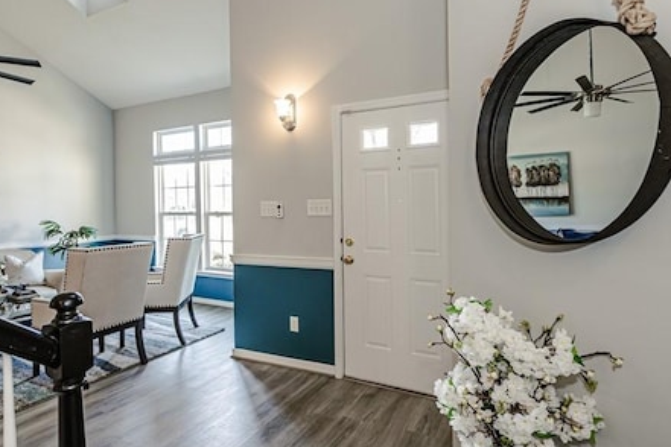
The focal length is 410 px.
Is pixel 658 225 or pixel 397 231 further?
pixel 397 231

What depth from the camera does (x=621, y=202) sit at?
1.18 metres

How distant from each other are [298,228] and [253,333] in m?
0.98

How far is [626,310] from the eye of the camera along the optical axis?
122 cm

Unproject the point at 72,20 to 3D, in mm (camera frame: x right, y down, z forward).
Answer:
(-2983, -2307, 4476)

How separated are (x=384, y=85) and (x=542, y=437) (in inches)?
93.5

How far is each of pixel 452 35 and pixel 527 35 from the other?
277 mm

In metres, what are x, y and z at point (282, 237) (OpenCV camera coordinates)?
(-0.44, 0.11, 3.33)

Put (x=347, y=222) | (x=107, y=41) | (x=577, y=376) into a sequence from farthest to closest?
1. (x=107, y=41)
2. (x=347, y=222)
3. (x=577, y=376)

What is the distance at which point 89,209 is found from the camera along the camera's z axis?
235 inches

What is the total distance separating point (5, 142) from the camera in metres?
4.98

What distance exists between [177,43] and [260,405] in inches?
156

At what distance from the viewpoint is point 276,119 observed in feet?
10.8

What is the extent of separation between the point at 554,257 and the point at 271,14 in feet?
9.50

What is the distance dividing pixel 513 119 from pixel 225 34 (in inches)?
158

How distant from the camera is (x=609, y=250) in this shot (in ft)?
4.08

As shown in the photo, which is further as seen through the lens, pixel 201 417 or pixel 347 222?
pixel 347 222

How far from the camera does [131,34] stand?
14.9ft

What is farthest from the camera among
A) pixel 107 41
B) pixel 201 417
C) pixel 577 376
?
pixel 107 41

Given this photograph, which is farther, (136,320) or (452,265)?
(136,320)

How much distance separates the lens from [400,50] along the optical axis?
2.79 m

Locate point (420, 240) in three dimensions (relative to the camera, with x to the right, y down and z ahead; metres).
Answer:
(0.58, 0.11, 2.84)

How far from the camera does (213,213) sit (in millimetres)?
5509
